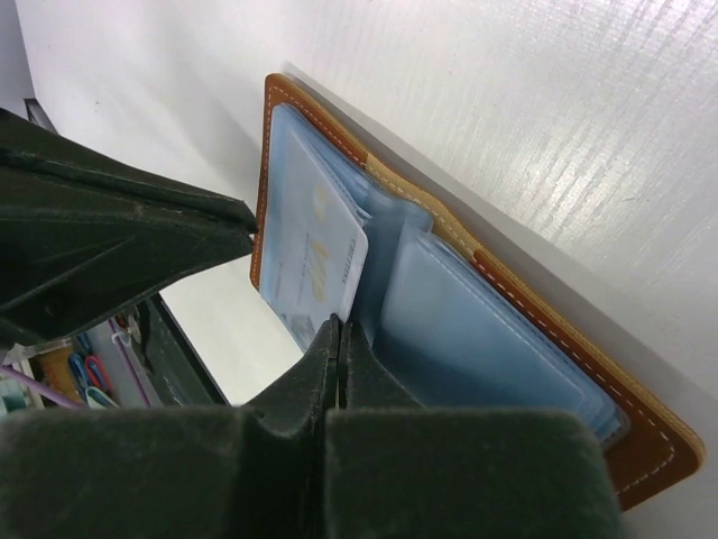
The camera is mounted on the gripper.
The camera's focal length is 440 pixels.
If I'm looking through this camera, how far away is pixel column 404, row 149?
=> 126 mm
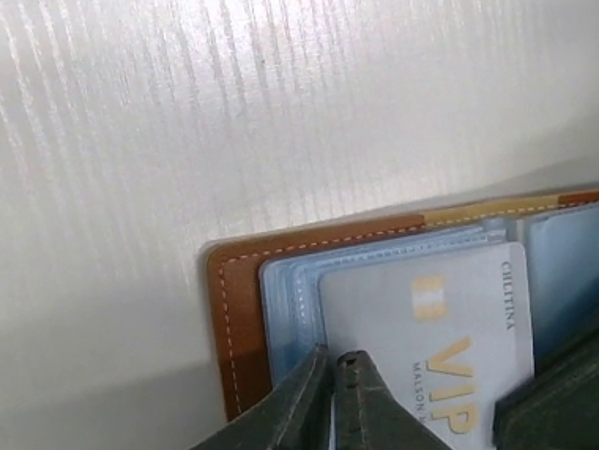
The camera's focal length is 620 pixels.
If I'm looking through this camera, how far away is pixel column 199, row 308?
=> 145 mm
